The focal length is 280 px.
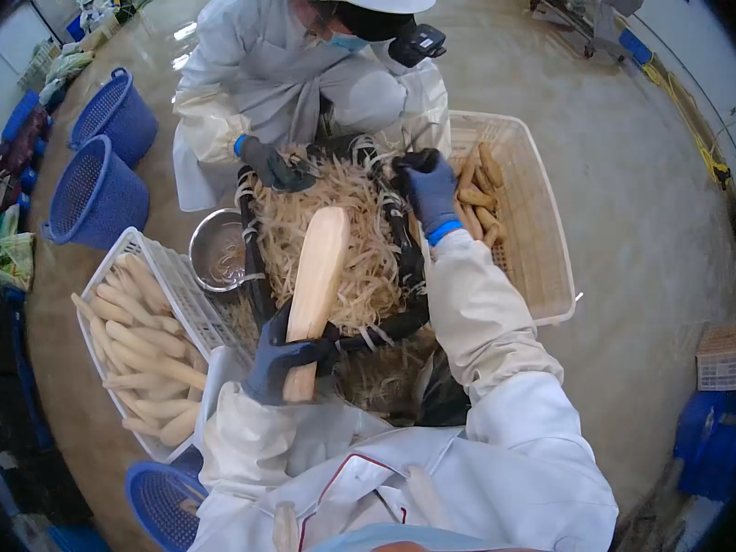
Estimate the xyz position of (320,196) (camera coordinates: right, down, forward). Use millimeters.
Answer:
(-119, -198, 684)

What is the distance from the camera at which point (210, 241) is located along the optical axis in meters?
0.865

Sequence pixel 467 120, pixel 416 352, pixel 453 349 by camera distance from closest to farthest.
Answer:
1. pixel 453 349
2. pixel 467 120
3. pixel 416 352

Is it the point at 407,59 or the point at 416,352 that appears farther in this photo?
the point at 416,352

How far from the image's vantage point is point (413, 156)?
40.4 centimetres

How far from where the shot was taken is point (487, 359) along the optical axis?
0.303m

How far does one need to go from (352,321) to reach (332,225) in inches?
12.91

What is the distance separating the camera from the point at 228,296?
34.64 inches

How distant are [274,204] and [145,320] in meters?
0.456

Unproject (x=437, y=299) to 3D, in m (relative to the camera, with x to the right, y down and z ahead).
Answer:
(0.093, 0.032, 0.373)

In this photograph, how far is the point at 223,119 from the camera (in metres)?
0.442

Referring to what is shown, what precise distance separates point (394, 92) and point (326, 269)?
18.49 inches

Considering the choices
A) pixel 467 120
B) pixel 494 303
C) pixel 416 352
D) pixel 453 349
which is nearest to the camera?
pixel 494 303

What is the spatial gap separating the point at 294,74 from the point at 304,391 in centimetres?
69.6

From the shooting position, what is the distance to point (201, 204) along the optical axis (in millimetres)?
605

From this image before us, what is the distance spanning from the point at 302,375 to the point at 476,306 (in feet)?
0.739

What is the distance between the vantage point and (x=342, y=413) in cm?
57.4

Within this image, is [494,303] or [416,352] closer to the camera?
[494,303]

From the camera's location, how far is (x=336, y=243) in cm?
34.3

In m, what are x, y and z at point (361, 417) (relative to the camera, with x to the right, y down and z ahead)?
(-0.014, 0.322, 0.589)

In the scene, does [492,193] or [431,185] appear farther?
[492,193]

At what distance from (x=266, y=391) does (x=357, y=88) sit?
0.626 m

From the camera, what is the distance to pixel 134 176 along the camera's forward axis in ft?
2.958
